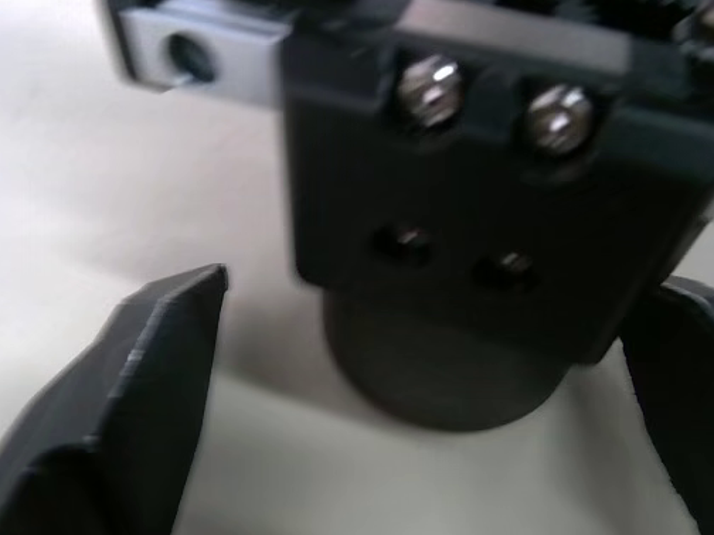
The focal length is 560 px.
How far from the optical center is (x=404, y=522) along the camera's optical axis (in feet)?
0.275

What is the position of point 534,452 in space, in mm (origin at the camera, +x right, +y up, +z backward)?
(29, -30, -91)

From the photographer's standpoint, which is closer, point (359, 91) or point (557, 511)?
point (359, 91)

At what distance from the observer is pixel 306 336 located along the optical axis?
10.2 cm

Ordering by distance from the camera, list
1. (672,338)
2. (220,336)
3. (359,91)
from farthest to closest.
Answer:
(220,336), (672,338), (359,91)

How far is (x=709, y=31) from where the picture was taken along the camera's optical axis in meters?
0.059

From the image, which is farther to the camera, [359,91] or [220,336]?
[220,336]

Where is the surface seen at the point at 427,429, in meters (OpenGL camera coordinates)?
(0.012, -0.027, -0.094)

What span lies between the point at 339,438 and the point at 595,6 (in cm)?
7.2

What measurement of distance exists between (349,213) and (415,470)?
0.048 m

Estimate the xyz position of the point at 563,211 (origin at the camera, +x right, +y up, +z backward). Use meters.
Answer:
(0.021, 0.006, -0.055)

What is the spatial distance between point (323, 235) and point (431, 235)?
1.3 cm

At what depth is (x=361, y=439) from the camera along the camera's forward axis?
0.092m

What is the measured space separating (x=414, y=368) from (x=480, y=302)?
0.022 m

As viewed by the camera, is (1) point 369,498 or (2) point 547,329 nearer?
(2) point 547,329

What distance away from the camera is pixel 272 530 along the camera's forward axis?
81mm

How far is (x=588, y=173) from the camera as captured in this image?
0.174ft

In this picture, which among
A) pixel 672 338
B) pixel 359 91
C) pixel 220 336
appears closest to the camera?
pixel 359 91

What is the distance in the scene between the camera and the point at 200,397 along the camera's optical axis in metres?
0.082

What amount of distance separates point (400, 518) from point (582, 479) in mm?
30

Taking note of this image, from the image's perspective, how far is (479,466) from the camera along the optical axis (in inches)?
3.53

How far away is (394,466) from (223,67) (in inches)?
2.52

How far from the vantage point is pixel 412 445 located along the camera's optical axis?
9.2 centimetres
